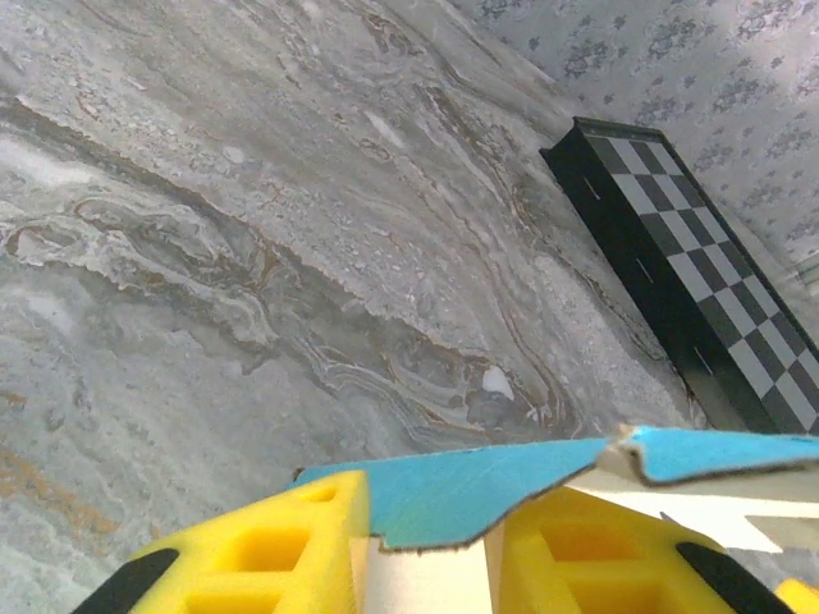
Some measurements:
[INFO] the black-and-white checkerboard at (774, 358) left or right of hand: Right
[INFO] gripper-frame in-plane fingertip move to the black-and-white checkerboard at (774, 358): 0.284 m right, then 0.138 m down
